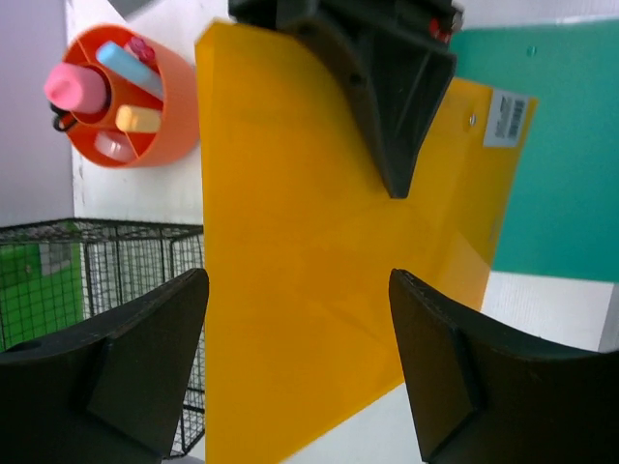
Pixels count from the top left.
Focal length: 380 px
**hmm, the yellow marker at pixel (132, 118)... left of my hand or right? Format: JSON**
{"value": "left"}

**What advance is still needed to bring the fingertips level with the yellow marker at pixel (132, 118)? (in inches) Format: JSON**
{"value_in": 8.7}

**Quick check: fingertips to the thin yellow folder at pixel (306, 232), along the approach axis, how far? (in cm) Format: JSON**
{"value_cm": 3.6}

